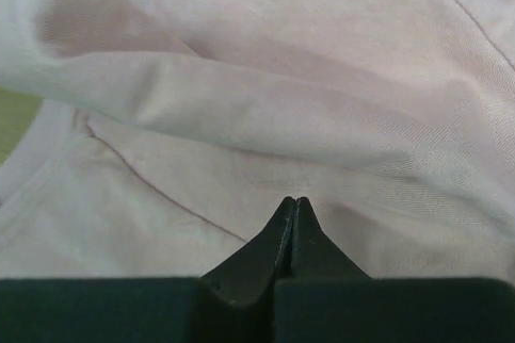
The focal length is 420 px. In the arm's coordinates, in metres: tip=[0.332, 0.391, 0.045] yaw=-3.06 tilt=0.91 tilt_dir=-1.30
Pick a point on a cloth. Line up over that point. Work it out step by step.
Cloth: at (419, 64)
Spot straight below the gripper: (313, 200)
Gap right in the image ≈ 0.044 m
Gap up in the image ≈ 0.055 m
Image right, in the arm's axes = (cos(yaw), sin(yaw)) = (cos(-3.06), sin(-3.06)) = (-0.997, -0.082)
Image up, in the arm's axes = (-sin(yaw), cos(yaw)) = (0.082, -0.997)
Move = gap right × image right + gap up × image up = 0.044 × (-0.997, -0.082) + 0.055 × (0.082, -0.997) = (-0.039, -0.058) m
Target = tip + move = (0.332, 0.391) + (-0.039, -0.058) = (0.293, 0.333) m
Length of the move = √((-0.039)² + (-0.058)²) = 0.070 m
Already lined up (within 0.02 m)? 0.070 ≥ 0.02, so no
